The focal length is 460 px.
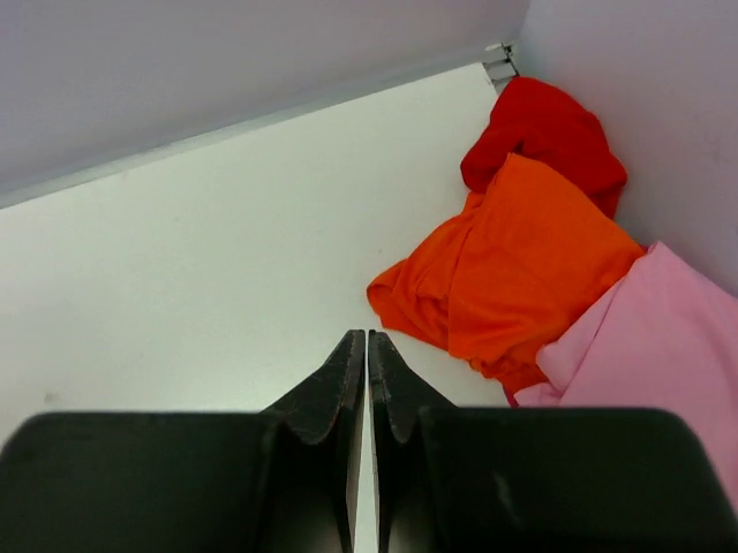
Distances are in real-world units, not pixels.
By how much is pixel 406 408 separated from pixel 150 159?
1.989ft

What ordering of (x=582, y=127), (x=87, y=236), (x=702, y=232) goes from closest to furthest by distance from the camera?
(x=702, y=232) → (x=582, y=127) → (x=87, y=236)

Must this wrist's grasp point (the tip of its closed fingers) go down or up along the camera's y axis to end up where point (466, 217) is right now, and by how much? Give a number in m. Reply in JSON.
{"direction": "up", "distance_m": 0.083}

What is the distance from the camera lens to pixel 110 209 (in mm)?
564

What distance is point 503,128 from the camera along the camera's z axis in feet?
1.642

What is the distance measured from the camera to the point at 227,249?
0.541 metres

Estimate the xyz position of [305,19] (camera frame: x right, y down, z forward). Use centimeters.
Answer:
(-6.6, -28.1, 49.5)

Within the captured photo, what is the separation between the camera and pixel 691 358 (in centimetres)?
40.1

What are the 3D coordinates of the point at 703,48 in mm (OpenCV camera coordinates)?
(281, -187, 373)

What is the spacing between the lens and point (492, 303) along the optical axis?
43.4 centimetres

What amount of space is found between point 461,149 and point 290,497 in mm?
572

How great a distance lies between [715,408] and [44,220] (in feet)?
2.467

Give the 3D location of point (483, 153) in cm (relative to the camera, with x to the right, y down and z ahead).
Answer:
(13.1, -13.4, 50.1)

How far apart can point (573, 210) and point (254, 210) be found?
14.12 inches

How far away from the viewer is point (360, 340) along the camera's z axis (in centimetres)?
13.1

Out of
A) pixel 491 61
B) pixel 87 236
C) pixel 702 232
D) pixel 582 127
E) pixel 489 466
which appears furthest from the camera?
pixel 491 61

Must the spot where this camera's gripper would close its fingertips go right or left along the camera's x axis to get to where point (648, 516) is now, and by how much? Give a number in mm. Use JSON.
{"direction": "right", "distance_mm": 18}

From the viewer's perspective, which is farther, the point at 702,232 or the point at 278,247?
the point at 278,247

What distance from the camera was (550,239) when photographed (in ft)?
1.450

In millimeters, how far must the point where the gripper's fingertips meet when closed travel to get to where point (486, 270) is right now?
317

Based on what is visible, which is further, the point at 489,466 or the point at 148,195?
the point at 148,195

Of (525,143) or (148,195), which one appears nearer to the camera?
(525,143)

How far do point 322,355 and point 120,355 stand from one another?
229 mm

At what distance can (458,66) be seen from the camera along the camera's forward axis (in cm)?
61.5

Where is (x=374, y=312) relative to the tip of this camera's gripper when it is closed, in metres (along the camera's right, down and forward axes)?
(0.010, 0.022, 0.362)

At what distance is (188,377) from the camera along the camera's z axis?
0.499 m

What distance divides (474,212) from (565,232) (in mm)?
94
